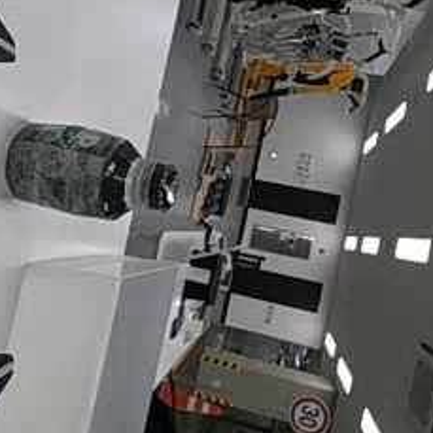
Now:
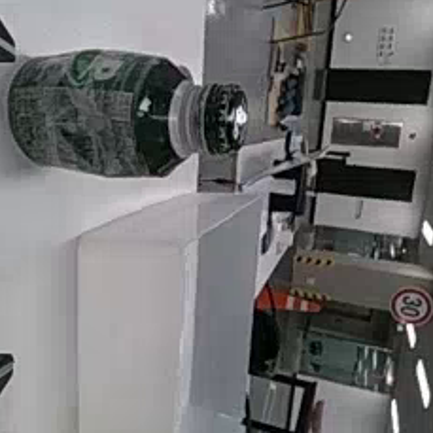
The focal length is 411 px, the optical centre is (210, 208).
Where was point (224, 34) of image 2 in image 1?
[165, 131]
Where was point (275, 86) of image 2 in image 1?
[203, 186]
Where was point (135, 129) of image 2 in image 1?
[102, 182]
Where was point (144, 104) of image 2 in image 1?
[111, 167]
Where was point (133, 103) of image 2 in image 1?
[104, 164]
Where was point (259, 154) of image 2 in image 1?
[181, 241]
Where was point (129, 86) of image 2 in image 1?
[103, 153]
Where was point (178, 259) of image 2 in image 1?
[109, 289]
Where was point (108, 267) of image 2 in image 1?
[48, 292]
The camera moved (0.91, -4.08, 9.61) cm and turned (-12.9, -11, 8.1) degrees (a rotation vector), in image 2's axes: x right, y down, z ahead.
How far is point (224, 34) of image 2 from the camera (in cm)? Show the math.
Same point in image 1: (165, 131)
Lens distortion: small
Without the rotation = (165, 131) rotated by (12.9, 11, -8.1) degrees = (226, 32)
Disparity in x = 226 - 224 = 2 px, too small to triangulate
Depth by eye ≈ 329.0 cm
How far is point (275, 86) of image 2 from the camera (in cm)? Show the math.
Same point in image 1: (203, 186)
Lens distortion: small
Without the rotation = (203, 186) rotated by (12.9, 11, -8.1) degrees = (274, 85)
Disparity in x = 274 - 275 = -1 px, too small to triangulate
Depth by eye ≈ 477.1 cm
